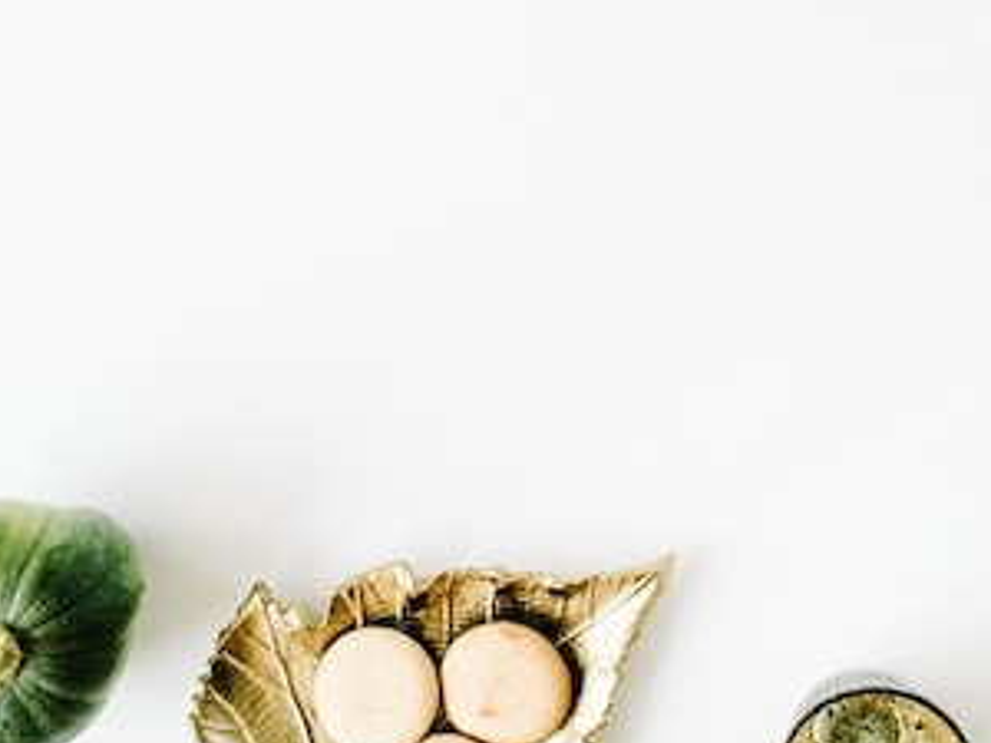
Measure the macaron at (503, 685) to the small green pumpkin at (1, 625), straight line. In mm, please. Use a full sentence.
A straight line from the macaron at (503, 685) to the small green pumpkin at (1, 625) would be 196 millimeters long.
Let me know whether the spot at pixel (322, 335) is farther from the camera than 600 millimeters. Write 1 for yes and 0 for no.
1
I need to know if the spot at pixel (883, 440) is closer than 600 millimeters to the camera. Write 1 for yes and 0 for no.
0
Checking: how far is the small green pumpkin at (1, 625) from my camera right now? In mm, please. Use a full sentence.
The small green pumpkin at (1, 625) is at a depth of 882 millimeters.
